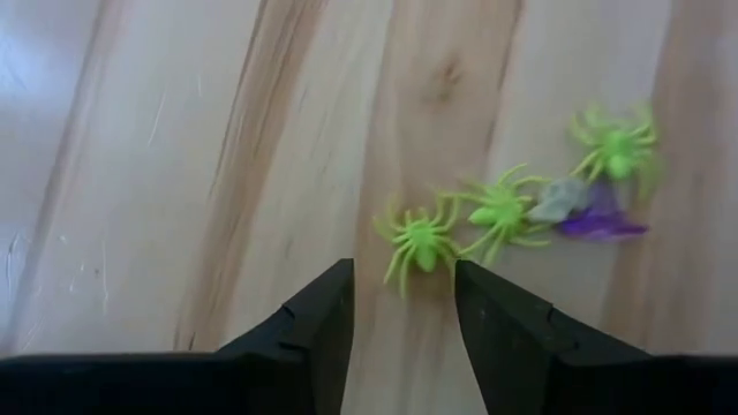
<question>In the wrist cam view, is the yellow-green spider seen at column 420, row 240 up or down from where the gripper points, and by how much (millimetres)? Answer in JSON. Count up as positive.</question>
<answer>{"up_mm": 7}</answer>
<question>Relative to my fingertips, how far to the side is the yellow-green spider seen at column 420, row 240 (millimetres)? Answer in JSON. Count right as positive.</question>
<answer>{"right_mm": 5}</answer>
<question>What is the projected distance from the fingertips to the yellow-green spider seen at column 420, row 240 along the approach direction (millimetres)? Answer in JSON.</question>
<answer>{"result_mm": 10}</answer>
